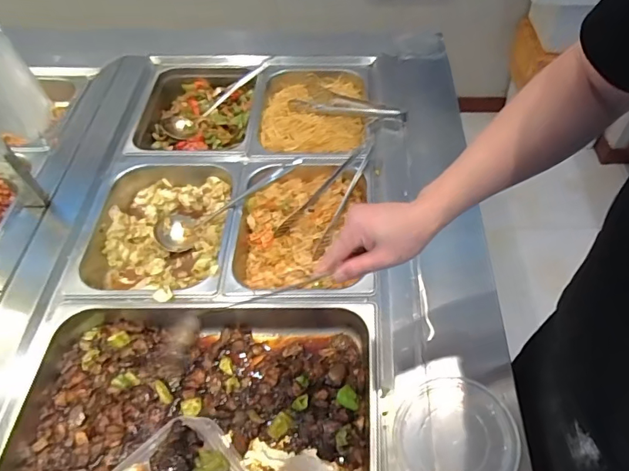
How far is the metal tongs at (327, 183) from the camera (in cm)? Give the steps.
Opposite edges: (379, 120), (277, 237)
Real size ≈ 29.4 cm
Size in pixels = √((379 - 277)² + (237 - 120)²) = 155 px
Focal length ≈ 460 px
Depth = focal length · real size / size in pixels = 460 · 29.4 / 155 = 87.3 cm
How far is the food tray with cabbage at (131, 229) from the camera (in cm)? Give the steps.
Opposite edges: (78, 279), (230, 174)
Real size ≈ 32.7 cm
Size in pixels = √((230 - 78)² + (279 - 174)²) = 185 px
Depth = focal length · real size / size in pixels = 460 · 32.7 / 185 = 81.3 cm
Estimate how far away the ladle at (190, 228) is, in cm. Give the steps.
Opposite edges: (155, 227), (300, 164)
Real size ≈ 28.0 cm
Size in pixels = √((300 - 155)² + (227 - 164)²) = 158 px
Depth = focal length · real size / size in pixels = 460 · 28.0 / 158 = 81.5 cm
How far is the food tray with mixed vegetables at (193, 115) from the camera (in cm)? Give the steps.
Opposite edges: (134, 144), (270, 58)
Real size ≈ 34.4 cm
Size in pixels = √((270 - 134)² + (144 - 58)²) = 161 px
Depth = focal length · real size / size in pixels = 460 · 34.4 / 161 = 98.3 cm
